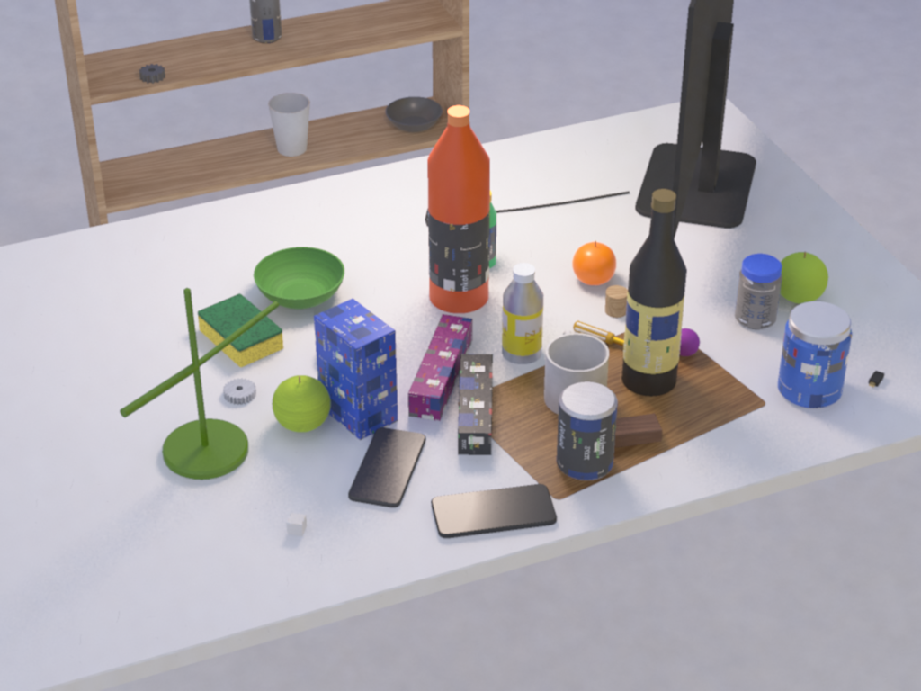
The mug at pixel (x=573, y=364) lies at roughly 2.43 metres from the camera.
The image puts the block at pixel (x=638, y=430) at a depth of 2.33 metres.
The camera depth at the bottle at pixel (x=655, y=306) is 2.32 metres.
The camera is separated from the spot at (x=204, y=40) by 3.59 metres.
The spot at (x=791, y=363) lies at roughly 2.37 metres from the camera.
The spot at (x=517, y=552) is at a depth of 2.18 metres.
